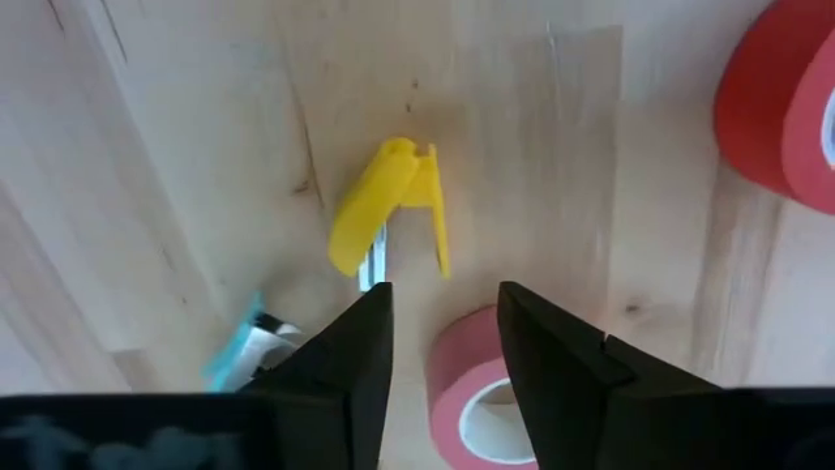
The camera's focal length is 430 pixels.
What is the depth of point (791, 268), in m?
0.14
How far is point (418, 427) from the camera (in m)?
0.17
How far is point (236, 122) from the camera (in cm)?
11.6
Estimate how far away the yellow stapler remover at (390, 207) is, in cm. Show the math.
True size ~ 3.0 cm
Endpoints: (341, 207), (444, 207)
Apparent size = 444 - 341 = 103 px
Distance = focal length * true size / apparent size = 430 * 3.0 / 103 = 12.5 cm
